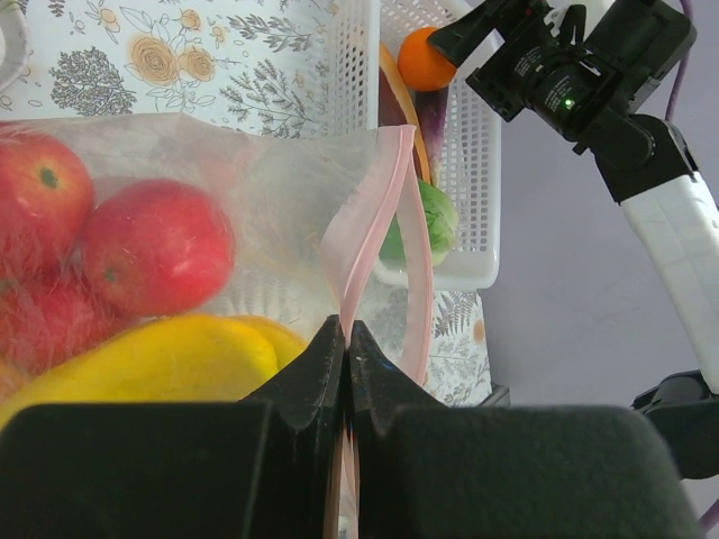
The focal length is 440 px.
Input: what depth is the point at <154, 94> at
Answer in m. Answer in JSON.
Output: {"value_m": 0.365}
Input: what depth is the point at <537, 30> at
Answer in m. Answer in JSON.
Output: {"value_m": 0.419}
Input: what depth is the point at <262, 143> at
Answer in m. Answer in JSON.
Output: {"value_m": 0.438}
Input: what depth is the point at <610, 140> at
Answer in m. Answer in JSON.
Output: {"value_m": 0.367}
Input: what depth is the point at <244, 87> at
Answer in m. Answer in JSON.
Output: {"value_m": 0.428}
